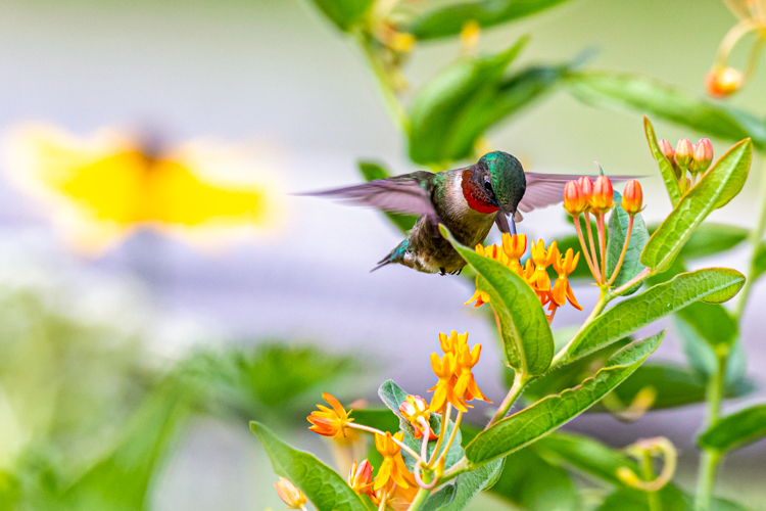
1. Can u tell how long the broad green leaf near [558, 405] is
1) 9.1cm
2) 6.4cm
2) 6.4cm
